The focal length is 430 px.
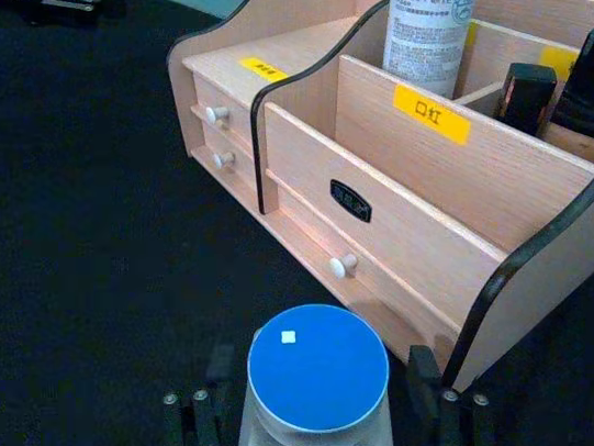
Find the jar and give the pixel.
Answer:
[317, 368]

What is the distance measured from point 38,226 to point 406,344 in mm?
266

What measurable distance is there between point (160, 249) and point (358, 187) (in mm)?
154

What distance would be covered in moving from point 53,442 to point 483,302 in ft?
0.660

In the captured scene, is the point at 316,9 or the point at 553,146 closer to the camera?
the point at 553,146

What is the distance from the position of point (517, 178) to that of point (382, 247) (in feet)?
0.229

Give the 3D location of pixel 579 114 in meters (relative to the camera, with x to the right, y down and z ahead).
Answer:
(0.122, -0.047, 0.183)

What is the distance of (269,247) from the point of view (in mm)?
294

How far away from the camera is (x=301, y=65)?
1.013 feet

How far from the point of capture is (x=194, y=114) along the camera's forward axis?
349 mm

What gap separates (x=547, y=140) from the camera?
7.83 inches

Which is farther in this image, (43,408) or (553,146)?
(43,408)

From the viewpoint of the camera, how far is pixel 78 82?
0.498 meters

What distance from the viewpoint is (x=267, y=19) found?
0.345m

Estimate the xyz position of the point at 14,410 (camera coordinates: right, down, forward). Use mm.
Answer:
(-139, 93, 213)

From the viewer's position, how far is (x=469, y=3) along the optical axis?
0.219 metres

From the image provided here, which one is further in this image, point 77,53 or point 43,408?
point 77,53

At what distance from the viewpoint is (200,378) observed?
0.224 metres
